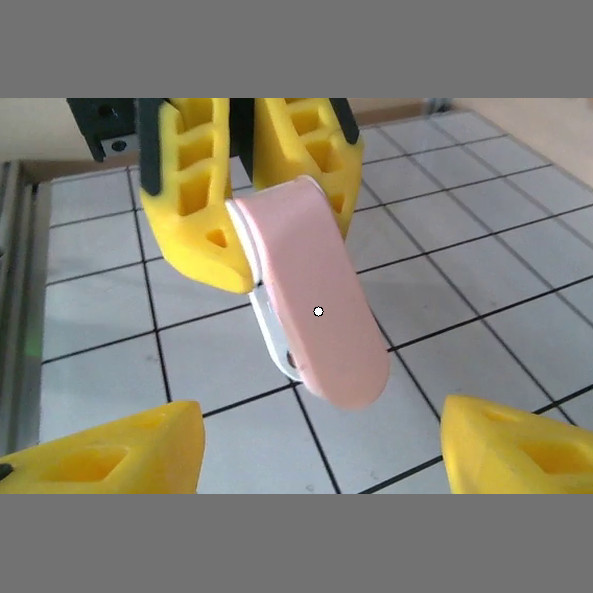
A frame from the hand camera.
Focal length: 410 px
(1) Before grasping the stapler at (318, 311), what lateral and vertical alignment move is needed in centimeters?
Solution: 0.0 centimeters to the left / 1.5 centimeters up
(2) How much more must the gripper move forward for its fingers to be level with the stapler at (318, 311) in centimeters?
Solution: About 2.2 centimeters
